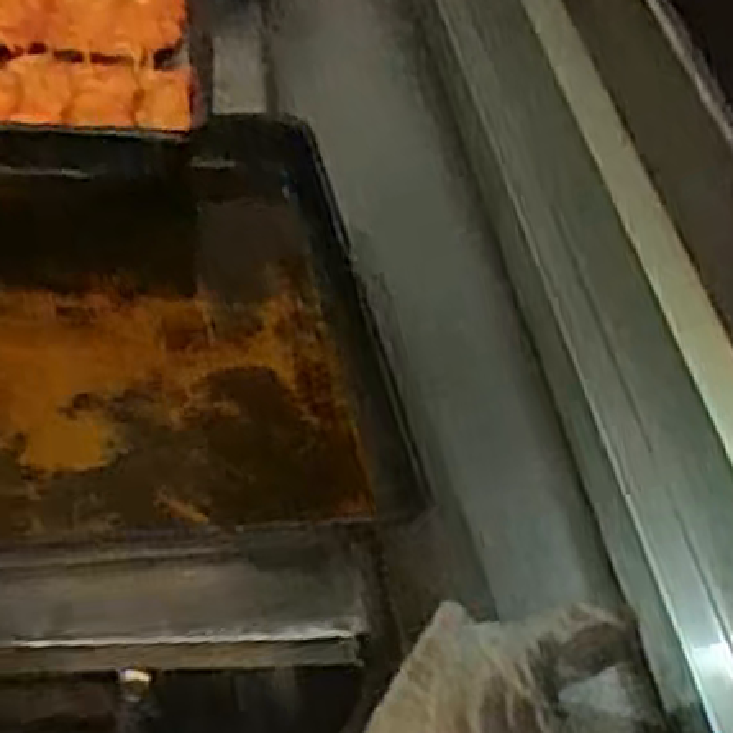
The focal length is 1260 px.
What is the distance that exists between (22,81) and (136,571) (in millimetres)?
439

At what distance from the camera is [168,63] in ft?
3.517

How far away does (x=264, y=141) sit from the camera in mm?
1049

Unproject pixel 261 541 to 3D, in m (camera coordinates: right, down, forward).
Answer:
(-0.065, 0.109, 0.776)

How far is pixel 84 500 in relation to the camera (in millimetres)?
765

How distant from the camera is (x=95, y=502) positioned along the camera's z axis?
76.4 cm

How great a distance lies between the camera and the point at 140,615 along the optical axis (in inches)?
31.12

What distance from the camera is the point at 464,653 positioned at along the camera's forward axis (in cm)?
72.0

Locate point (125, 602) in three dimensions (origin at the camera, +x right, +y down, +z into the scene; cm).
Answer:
(-15.2, 14.9, 77.9)

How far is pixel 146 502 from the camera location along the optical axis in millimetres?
767

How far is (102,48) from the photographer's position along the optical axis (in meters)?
1.054

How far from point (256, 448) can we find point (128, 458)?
0.089 meters

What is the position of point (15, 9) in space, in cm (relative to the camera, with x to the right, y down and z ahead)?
(-29.9, -30.2, 107.7)

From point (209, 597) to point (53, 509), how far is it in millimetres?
117

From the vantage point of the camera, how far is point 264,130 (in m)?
1.049
